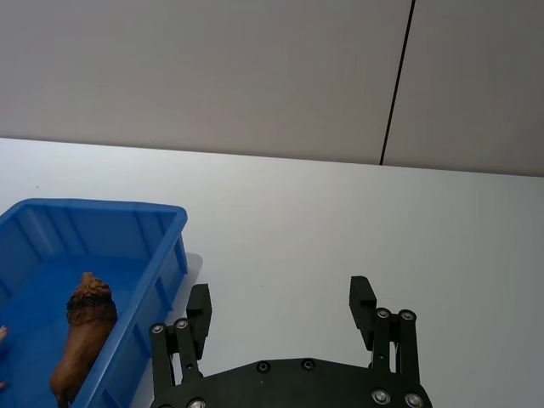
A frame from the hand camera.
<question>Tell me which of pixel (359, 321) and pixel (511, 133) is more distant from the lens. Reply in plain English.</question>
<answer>Looking at pixel (359, 321) and pixel (511, 133), the one further back is pixel (511, 133).</answer>
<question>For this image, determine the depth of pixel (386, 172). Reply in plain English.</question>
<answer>Pixel (386, 172) has a depth from the camera of 19.1 inches.</answer>
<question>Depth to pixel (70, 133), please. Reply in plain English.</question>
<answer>Relative to the camera, pixel (70, 133) sits at a depth of 22.8 inches.</answer>
